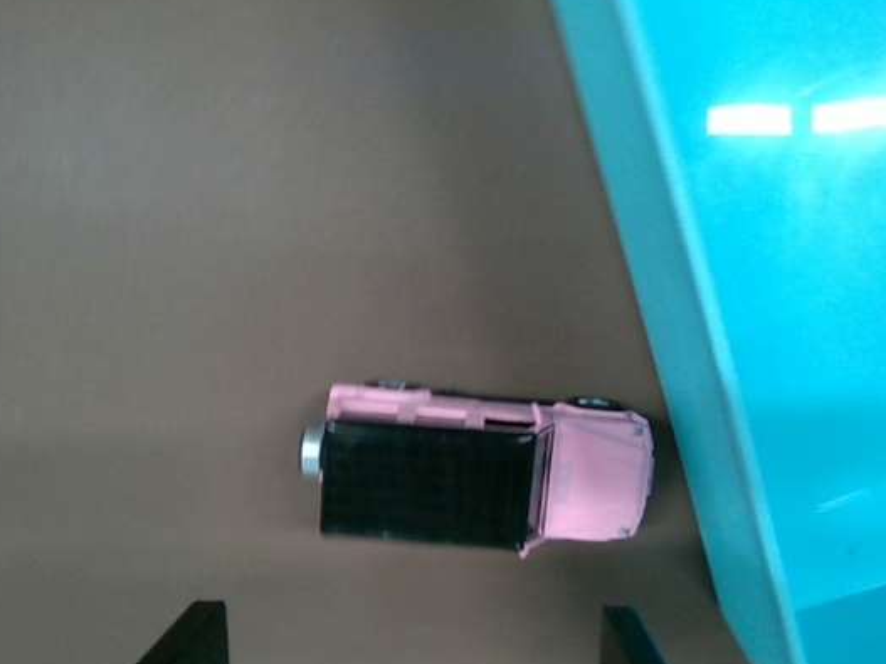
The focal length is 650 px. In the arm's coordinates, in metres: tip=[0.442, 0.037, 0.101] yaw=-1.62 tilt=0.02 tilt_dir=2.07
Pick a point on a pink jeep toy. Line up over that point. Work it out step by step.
Pink jeep toy: pixel (412, 463)
Going straight down, the gripper lands at: (433, 528)
Offset right in the image ≈ -0.007 m
Offset up in the image ≈ 0.024 m
Image right, in the arm's axes = (cos(yaw), sin(yaw)) = (cos(-1.62), sin(-1.62)) = (-0.049, -0.999)
Image up, in the arm's axes = (-sin(yaw), cos(yaw)) = (0.999, -0.049)
Move = offset right · image right + offset up · image up = -0.007 · (-0.049, -0.999) + 0.024 · (0.999, -0.049) = (0.024, 0.006) m
Goal = tip + move = (0.442, 0.037) + (0.024, 0.006) = (0.466, 0.043) m
Distance to move = √(0.024² + 0.006²) = 0.025 m
Lined up before moving (within 0.02 m)? 0.025 ≥ 0.02, so no
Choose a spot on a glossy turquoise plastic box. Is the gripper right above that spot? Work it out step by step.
Glossy turquoise plastic box: pixel (807, 237)
Going straight down, the gripper lands at: (433, 528)
Offset right in the image ≈ 0.146 m
Offset up in the image ≈ 0.102 m
Image right, in the arm's axes = (cos(yaw), sin(yaw)) = (cos(-1.62), sin(-1.62)) = (-0.049, -0.999)
Image up, in the arm's axes = (-sin(yaw), cos(yaw)) = (0.999, -0.049)
Move = offset right · image right + offset up · image up = 0.146 · (-0.049, -0.999) + 0.102 · (0.999, -0.049) = (0.095, -0.151) m
Goal = tip + move = (0.442, 0.037) + (0.095, -0.151) = (0.537, -0.114) m
Distance to move = √(0.095² + (-0.151)²) = 0.178 m
Lined up (within 0.02 m)? 0.178 ≥ 0.02, so no
